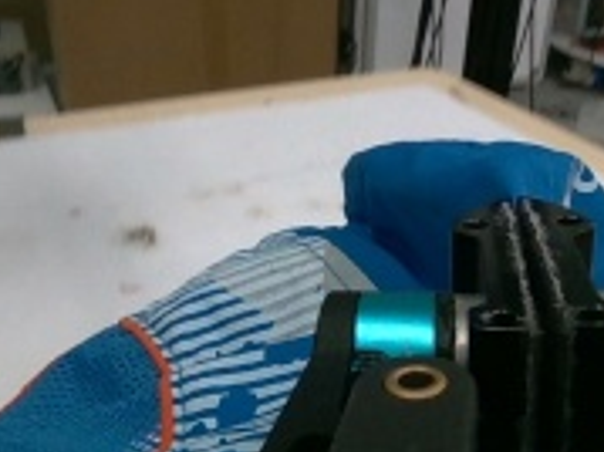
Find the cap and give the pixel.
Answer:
(231,389)

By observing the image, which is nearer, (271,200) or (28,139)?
(271,200)

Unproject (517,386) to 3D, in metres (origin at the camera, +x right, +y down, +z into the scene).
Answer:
(0.024, 0.018, 0.080)

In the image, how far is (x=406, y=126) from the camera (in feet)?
2.064

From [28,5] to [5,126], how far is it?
2.105 meters

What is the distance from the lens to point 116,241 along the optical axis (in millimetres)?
462

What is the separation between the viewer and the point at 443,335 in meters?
0.084

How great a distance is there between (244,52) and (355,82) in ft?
4.360

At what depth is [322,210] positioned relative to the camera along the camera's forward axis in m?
0.495

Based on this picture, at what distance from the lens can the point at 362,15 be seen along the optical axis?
209.1cm

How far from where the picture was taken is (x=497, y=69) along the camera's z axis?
59.03 inches

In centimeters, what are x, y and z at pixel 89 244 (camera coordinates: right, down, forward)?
(-12.1, 1.1, 45.9)

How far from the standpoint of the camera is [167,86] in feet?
6.704

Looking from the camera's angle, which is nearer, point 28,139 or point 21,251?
point 21,251

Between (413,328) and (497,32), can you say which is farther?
(497,32)

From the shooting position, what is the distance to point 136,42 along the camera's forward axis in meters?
1.961

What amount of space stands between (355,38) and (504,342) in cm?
215.1

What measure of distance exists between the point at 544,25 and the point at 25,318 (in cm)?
227.7
